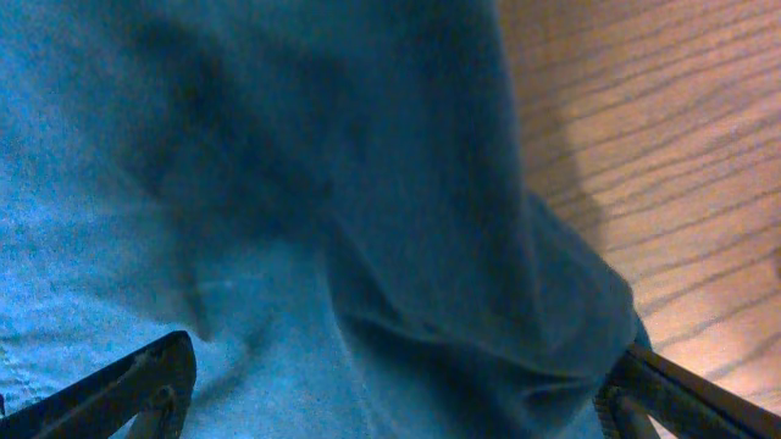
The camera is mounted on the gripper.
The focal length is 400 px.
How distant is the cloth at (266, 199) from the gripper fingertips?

7.3 cm

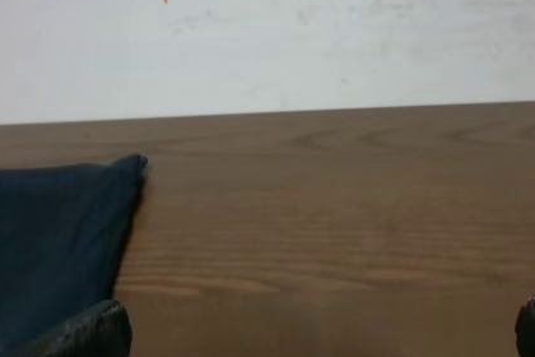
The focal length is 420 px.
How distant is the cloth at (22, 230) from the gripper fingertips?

39.2 cm

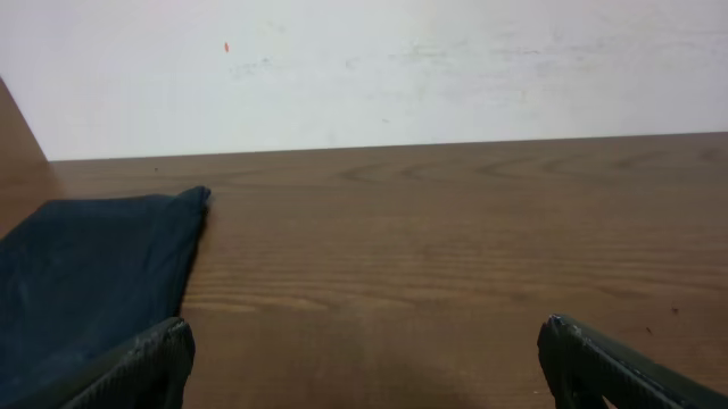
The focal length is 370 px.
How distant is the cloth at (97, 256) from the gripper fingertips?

38.9 cm

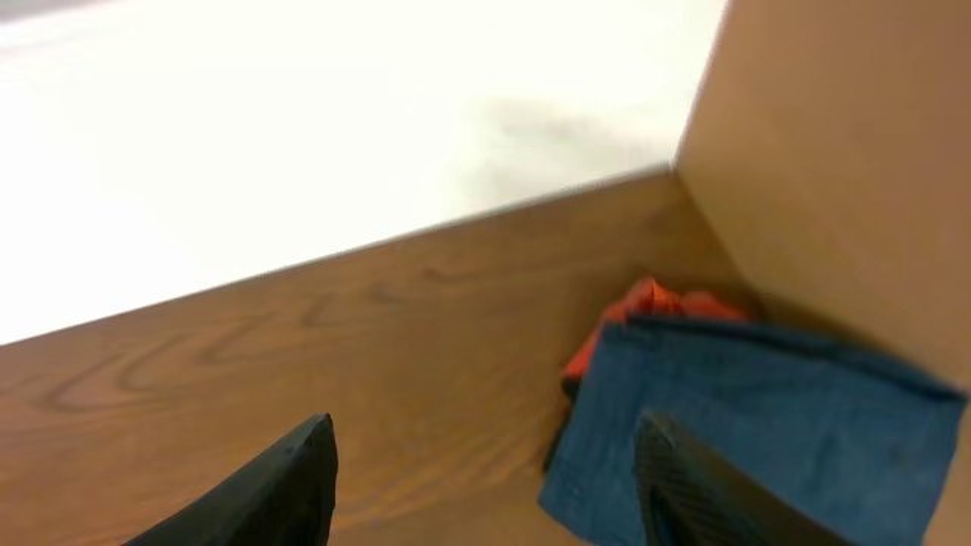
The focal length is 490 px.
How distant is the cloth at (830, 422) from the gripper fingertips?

39.0 cm

